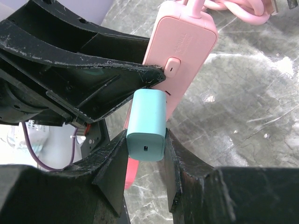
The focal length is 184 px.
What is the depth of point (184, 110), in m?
0.263
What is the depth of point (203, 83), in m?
0.247
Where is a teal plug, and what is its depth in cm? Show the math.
Position in the image: (148, 122)
Endpoints: (128, 124), (165, 126)
Size in the image = sqrt((165 - 128)^2 + (126 - 124)^2) = 37 px
Actual size: about 2.6 cm
Distance from the camera = focal length * actual size / size in the image = 184 * 2.6 / 37 = 12.9 cm
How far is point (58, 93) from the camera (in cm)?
15.1
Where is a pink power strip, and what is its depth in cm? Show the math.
Position in the image: (183, 49)
Endpoints: (150, 38), (198, 68)
Size in the image = sqrt((198 - 150)^2 + (68 - 38)^2) = 57 px
Actual size: about 4.4 cm
Distance from the camera = focal length * actual size / size in the image = 184 * 4.4 / 57 = 14.2 cm
